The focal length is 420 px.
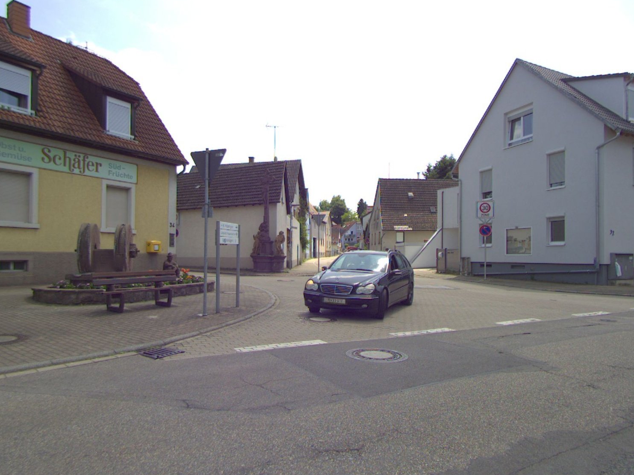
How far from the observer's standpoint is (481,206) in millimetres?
23322

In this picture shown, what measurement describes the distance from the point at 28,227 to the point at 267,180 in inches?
609

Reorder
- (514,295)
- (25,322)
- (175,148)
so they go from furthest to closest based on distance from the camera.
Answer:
(175,148) > (514,295) > (25,322)

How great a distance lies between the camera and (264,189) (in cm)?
2449

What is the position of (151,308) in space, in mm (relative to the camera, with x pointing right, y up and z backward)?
(-3463, -1427, -8498)

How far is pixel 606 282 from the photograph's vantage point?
18.8 metres

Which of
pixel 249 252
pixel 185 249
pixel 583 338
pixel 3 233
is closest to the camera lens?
pixel 583 338

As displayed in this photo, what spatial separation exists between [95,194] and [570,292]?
16.9 meters

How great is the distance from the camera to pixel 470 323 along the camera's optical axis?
8610 millimetres

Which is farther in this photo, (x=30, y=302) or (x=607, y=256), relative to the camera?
(x=607, y=256)

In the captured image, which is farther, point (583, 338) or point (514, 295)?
point (514, 295)

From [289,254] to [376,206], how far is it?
1709 centimetres

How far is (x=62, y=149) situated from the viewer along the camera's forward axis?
13.4 meters

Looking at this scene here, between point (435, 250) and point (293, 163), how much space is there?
68.7ft

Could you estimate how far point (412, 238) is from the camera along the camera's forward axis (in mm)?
37460

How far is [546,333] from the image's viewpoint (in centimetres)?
772

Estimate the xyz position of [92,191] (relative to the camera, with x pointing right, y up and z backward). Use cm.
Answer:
(-790, 155, -1425)

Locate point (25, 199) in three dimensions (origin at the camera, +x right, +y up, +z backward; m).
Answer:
(-9.14, 1.14, -12.55)

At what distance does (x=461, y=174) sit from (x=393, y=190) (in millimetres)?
21373

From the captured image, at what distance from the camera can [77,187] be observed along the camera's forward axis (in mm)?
13779

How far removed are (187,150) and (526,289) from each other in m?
13.2

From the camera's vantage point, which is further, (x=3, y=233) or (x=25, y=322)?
(x=3, y=233)

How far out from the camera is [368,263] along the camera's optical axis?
1203cm
